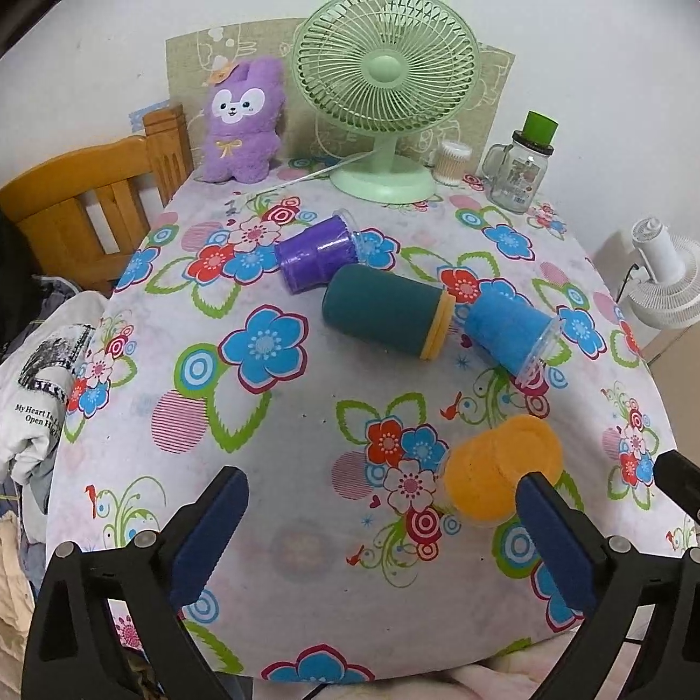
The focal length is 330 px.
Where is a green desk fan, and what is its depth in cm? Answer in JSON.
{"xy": [385, 92], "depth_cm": 27.2}
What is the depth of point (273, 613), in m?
0.181
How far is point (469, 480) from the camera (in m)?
0.208
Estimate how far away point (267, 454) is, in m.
0.243
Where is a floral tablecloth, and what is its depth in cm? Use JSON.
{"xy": [291, 463], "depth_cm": 24.2}
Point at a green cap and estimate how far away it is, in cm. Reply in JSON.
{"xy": [540, 128], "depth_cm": 36.5}
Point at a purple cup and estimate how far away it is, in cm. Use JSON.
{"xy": [315, 253], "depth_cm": 29.1}
